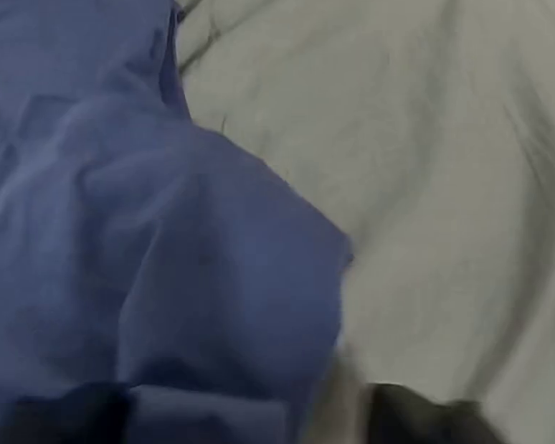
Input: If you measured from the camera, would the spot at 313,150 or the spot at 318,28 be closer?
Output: the spot at 313,150
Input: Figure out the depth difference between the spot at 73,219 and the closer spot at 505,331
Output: 0.02 meters
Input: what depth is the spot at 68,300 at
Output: 0.15 meters
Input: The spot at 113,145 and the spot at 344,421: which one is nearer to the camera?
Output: the spot at 344,421
